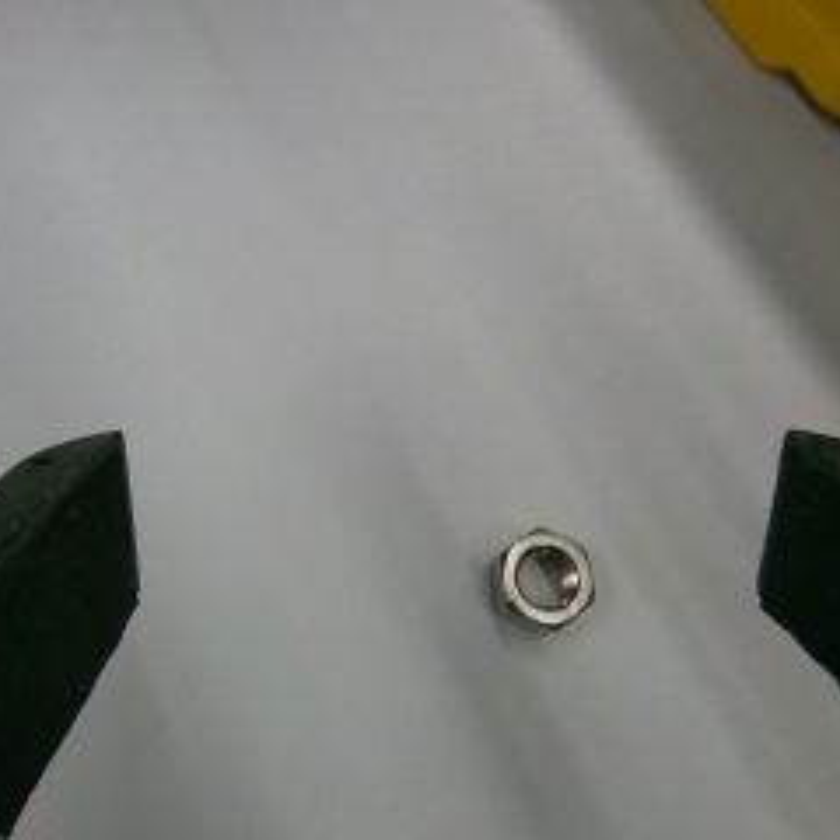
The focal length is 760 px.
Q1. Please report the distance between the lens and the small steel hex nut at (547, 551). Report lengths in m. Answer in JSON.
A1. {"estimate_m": 0.177}

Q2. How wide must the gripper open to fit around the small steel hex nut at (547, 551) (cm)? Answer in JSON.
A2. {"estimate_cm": 2.3}

